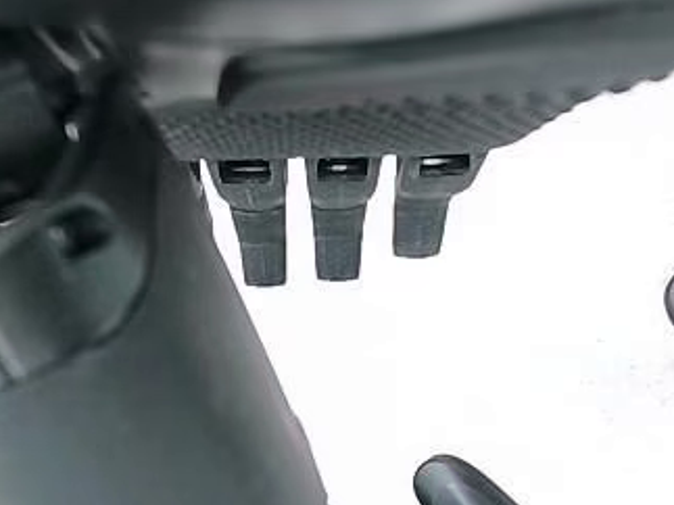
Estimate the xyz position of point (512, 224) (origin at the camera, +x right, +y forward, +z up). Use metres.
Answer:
(0.157, 0.603, 0.024)

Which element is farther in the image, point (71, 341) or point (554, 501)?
point (554, 501)

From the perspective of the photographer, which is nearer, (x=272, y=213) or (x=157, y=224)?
(x=157, y=224)

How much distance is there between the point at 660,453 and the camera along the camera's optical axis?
21.63 inches

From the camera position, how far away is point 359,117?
0.08 metres

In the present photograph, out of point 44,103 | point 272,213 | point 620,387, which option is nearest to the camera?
point 44,103

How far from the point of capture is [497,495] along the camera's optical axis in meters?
0.58

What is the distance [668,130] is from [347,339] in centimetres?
32.5

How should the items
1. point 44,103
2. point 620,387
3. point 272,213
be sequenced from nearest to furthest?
point 44,103 < point 272,213 < point 620,387

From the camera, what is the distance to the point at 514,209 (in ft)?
1.98

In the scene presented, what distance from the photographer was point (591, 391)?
571mm

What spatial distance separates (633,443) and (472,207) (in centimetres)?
24.9

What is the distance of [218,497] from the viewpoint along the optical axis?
2.56 inches

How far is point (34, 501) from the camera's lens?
0.06m

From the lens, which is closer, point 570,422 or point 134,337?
point 134,337

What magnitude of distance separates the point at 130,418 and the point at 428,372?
58.1 cm

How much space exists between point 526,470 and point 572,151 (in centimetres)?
28.6

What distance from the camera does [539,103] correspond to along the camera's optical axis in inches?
2.77

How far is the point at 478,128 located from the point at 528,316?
0.54 m

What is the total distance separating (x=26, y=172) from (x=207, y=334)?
0.91 inches

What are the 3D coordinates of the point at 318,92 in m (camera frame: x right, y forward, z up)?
(-0.002, 0.065, 0.015)

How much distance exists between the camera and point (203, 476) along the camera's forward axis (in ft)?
0.21

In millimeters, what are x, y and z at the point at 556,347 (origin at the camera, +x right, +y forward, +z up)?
(194, 583, -86)
